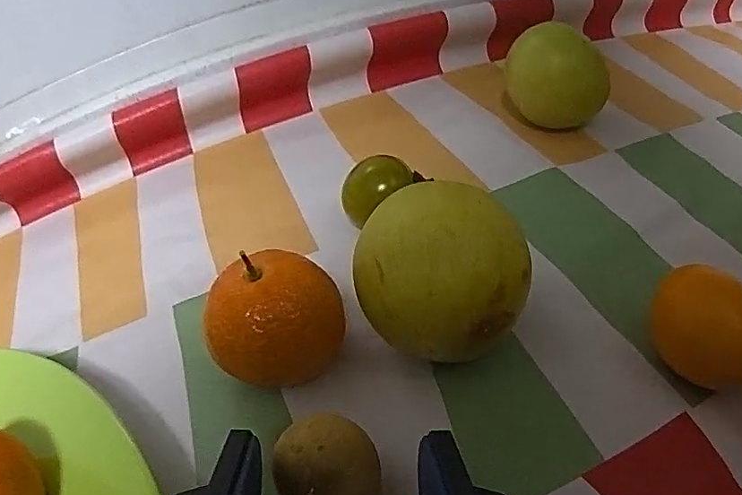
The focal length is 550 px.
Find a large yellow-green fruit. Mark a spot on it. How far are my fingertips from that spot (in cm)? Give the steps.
Where the fingertips would meet: at (337, 449), depth ≈ 13.1 cm
Large yellow-green fruit: at (442, 256), depth ≈ 13.2 cm
Forward = object depth - fingertip depth = 13.2 - 13.1 = 0.1 cm
Right of the fingertips ≈ 2.5 cm
Down from the fingertips ≈ -4.7 cm
Distance = √(forward² + right² + down²) = √(0.1² + 2.5² + (-4.7)²) = 5.3 cm
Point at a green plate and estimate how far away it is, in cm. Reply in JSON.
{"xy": [73, 434], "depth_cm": 14.1}
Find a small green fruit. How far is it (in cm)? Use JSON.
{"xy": [556, 74], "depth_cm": 20.8}
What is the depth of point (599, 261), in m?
0.173
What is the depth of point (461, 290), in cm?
13.1
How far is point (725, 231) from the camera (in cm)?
17.2
